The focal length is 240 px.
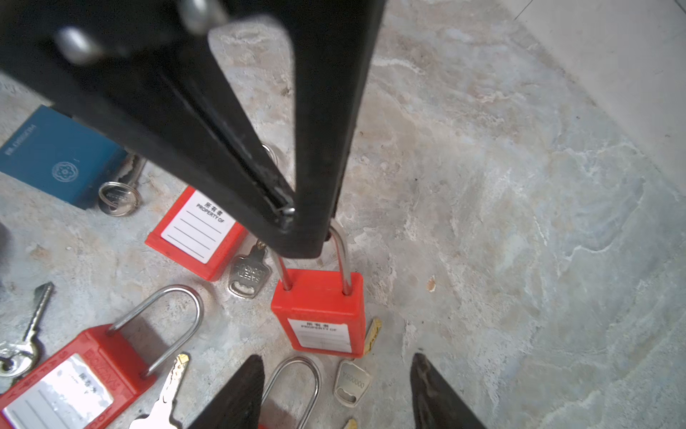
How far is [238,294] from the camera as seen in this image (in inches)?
5.87

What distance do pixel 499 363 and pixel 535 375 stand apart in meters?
0.036

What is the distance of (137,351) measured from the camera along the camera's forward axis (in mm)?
133

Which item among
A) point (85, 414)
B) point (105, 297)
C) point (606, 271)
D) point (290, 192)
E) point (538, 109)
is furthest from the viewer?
point (538, 109)

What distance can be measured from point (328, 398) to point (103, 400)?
11.3cm

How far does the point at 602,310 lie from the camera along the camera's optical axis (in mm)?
222

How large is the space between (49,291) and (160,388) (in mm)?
76

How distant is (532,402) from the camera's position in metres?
0.186

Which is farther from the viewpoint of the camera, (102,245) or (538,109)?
(538,109)

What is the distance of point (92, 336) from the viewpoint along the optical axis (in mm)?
114

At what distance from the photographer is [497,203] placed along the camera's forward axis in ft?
0.708

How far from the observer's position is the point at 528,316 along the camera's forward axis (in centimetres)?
20.0

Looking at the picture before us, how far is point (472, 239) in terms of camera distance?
20.1cm

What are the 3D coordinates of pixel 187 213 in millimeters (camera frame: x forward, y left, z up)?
(134, 80, 9)

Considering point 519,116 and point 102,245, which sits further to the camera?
point 519,116

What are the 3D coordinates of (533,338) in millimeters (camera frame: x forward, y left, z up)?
(197, -167, -82)

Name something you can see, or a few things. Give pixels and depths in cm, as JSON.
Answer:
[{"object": "key", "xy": [350, 383], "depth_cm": 15.5}, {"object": "red padlock", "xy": [321, 312], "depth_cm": 9.8}]

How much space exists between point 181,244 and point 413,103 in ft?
0.687
